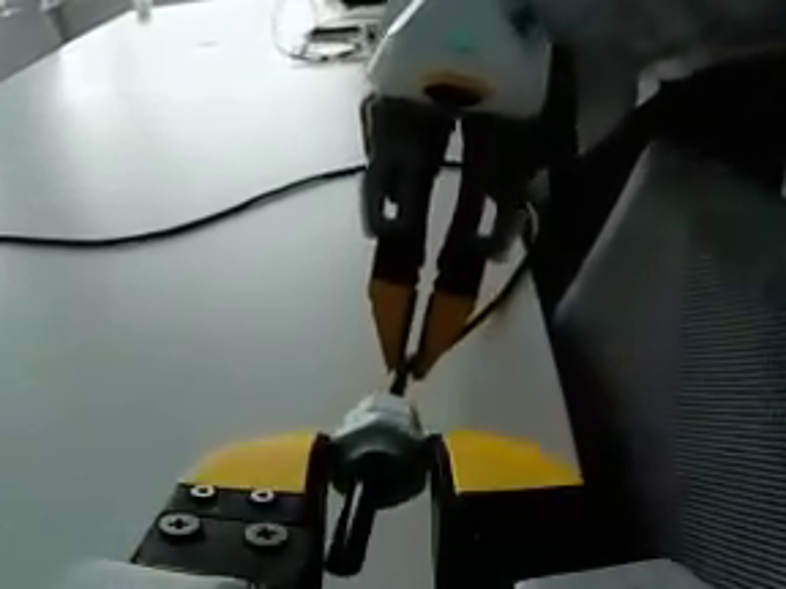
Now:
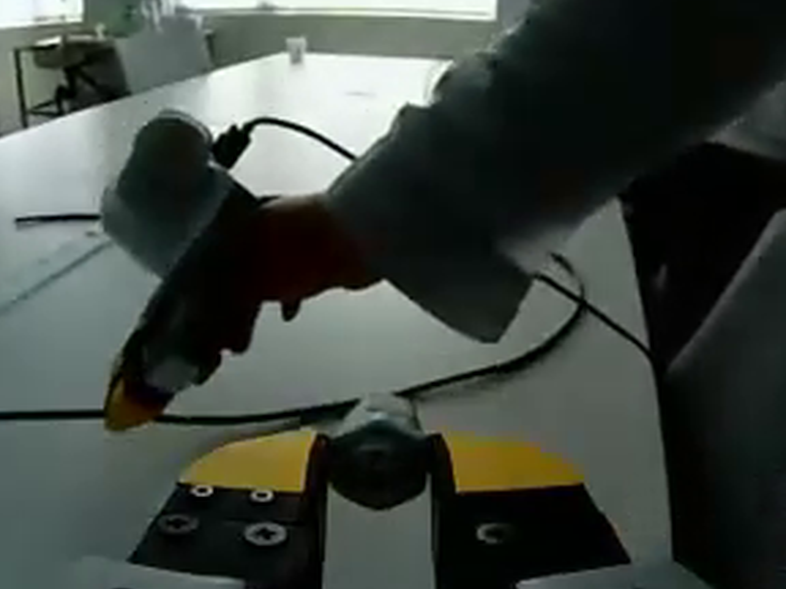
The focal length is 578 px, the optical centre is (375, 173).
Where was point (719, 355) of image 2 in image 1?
[607, 297]
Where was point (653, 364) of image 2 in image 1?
[541, 305]
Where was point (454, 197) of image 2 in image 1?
moved
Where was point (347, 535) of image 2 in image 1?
hidden
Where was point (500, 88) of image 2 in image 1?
moved
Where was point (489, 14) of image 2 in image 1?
out of view
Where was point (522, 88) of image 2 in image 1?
moved
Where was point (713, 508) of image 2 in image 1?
[627, 461]
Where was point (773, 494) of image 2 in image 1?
[686, 448]
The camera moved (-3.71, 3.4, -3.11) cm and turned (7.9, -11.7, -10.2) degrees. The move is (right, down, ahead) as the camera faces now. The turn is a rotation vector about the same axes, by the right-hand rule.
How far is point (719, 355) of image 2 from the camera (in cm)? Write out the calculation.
In image 1: (607, 297)
Lens distortion: too large to triangulate
Depth by eye: about 33.4 cm
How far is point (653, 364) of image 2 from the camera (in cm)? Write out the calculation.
In image 1: (541, 305)
Lens distortion: too large to triangulate
Depth by eye: about 40.9 cm
